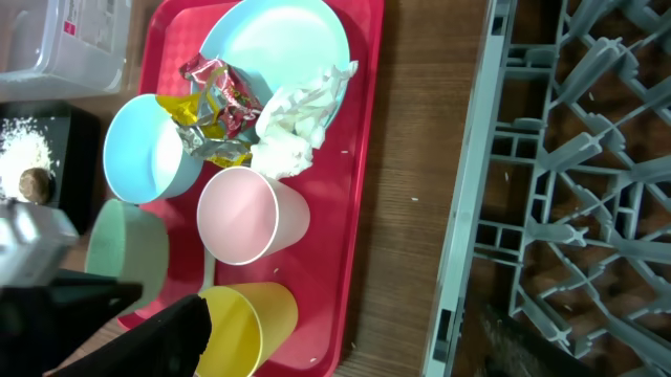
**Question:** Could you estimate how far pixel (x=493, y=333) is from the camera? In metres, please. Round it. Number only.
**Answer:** 0.08

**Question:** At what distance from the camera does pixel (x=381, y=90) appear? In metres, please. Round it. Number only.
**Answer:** 0.32

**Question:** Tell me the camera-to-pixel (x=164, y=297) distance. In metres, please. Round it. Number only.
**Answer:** 0.39

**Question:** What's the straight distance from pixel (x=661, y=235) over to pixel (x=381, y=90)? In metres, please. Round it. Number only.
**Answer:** 0.24

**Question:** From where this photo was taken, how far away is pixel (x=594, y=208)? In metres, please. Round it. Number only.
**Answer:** 0.23

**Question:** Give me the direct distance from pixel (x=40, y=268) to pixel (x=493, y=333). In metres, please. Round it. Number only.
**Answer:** 0.26

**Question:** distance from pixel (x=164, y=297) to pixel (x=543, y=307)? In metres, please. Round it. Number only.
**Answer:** 0.38

